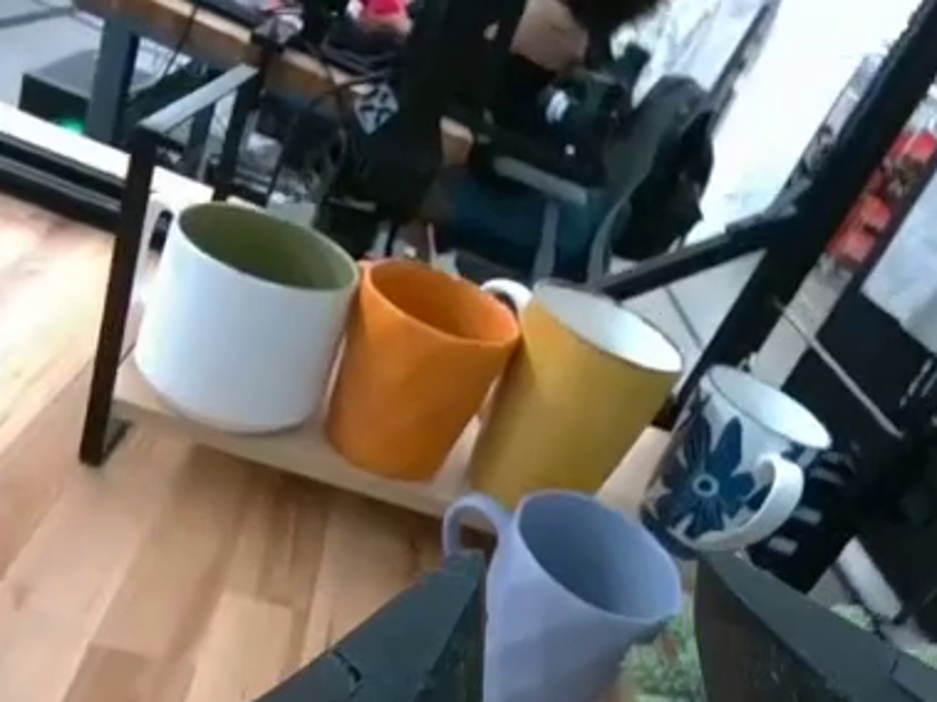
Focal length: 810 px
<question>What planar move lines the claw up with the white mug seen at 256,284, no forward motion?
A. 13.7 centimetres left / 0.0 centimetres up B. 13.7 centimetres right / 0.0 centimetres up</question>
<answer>A.</answer>
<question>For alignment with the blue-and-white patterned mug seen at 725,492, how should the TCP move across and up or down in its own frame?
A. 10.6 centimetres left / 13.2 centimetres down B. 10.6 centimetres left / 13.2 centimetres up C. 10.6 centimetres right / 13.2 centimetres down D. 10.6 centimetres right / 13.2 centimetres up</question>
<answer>C.</answer>
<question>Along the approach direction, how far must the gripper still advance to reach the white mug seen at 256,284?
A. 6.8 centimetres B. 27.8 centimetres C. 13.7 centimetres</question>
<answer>B.</answer>
